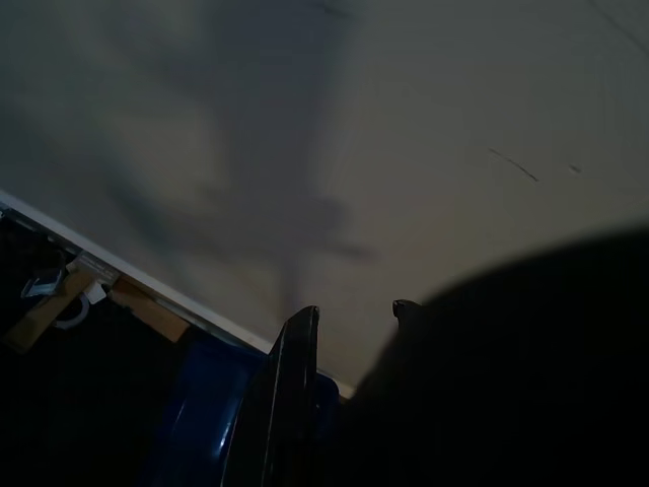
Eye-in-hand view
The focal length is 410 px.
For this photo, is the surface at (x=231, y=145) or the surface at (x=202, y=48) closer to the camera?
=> Looks like the surface at (x=202, y=48).
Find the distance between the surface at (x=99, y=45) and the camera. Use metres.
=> Roughly 0.208 meters from the viewpoint.
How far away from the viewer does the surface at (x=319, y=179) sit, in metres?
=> Estimated at 0.216 meters.
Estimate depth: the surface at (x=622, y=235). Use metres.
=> Estimated at 0.154 meters.
